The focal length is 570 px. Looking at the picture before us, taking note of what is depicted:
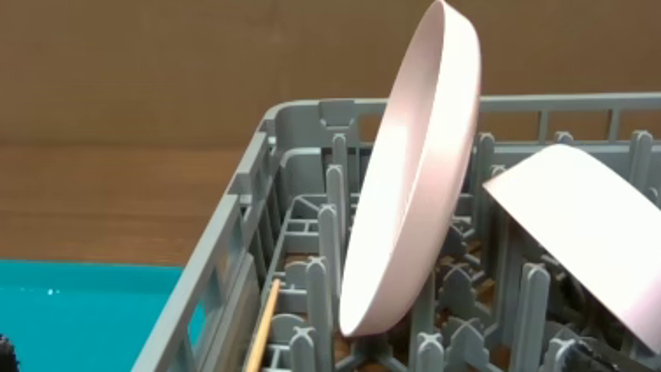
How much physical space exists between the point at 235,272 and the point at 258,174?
91mm

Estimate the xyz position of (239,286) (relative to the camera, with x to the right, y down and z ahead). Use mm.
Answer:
(-54, 58, 331)

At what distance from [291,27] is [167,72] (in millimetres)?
156

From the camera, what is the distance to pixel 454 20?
27.0 centimetres

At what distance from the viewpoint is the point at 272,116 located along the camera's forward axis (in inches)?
18.28

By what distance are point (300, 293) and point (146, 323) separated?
0.360 ft

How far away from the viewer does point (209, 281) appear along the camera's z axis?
0.294m

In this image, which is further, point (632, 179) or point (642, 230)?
point (632, 179)

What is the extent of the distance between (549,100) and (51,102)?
559 mm

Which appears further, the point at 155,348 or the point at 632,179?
the point at 632,179

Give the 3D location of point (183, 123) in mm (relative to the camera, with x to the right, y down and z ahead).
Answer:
(-176, -74, 664)

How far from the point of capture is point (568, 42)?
1.900 feet

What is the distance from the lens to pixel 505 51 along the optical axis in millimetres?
589

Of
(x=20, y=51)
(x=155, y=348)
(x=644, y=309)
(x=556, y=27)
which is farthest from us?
(x=20, y=51)

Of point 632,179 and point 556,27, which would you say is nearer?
point 632,179

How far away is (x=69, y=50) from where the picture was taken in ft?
2.092

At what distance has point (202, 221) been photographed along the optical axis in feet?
1.697

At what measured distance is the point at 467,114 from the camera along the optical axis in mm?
243

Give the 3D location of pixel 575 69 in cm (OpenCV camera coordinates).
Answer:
(24.7, -11.9, 59.0)

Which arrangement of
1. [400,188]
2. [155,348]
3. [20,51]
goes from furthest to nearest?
[20,51] > [400,188] > [155,348]

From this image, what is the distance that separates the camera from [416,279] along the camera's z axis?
0.830 feet

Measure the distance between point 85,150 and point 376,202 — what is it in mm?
451

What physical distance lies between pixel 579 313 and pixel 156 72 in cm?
49.3
